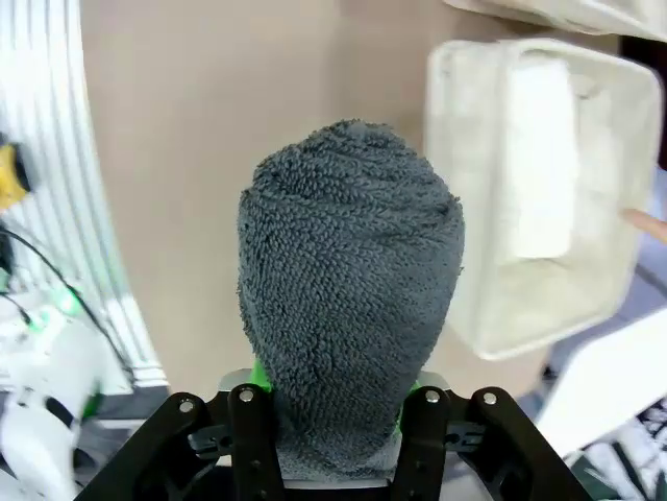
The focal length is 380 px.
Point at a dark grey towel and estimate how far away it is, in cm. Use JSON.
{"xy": [350, 224], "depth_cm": 9.3}
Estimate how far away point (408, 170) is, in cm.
10.2
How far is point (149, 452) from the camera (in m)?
0.08
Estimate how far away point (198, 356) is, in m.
0.41
